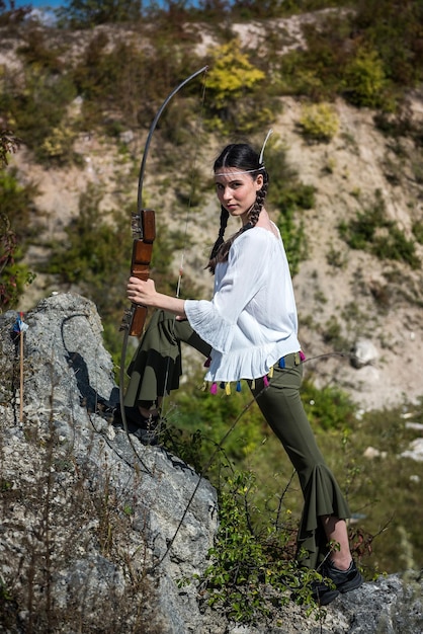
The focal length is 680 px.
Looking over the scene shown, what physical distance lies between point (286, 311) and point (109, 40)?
1098 centimetres

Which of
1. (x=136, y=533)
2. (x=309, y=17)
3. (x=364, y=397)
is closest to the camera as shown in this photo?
(x=136, y=533)

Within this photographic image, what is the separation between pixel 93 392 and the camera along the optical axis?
171 inches

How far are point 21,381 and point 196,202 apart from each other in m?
7.88

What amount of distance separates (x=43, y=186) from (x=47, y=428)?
7.96 m

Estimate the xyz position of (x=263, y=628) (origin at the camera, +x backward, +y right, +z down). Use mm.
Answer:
(-3371, 258, 1539)

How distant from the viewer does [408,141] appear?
41.4 feet

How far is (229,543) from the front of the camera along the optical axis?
375 centimetres

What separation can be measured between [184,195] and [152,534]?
849cm

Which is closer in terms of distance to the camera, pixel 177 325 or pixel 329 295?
pixel 177 325

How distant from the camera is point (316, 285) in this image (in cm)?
1069

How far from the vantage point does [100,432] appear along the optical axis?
13.0 ft

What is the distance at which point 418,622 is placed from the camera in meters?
3.57

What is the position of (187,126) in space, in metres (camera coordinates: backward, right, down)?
(-12.23, -0.43, -3.42)

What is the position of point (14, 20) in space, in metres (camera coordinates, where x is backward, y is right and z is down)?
(-12.99, -3.75, -5.64)

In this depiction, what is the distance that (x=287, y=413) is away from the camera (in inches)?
135

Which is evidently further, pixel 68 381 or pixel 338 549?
pixel 68 381

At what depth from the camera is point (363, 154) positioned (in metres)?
12.3

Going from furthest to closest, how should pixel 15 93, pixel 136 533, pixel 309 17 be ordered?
pixel 309 17
pixel 15 93
pixel 136 533

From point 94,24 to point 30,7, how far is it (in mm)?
1233

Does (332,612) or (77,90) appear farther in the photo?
(77,90)

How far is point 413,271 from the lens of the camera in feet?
36.6

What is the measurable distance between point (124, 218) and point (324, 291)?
3320 mm
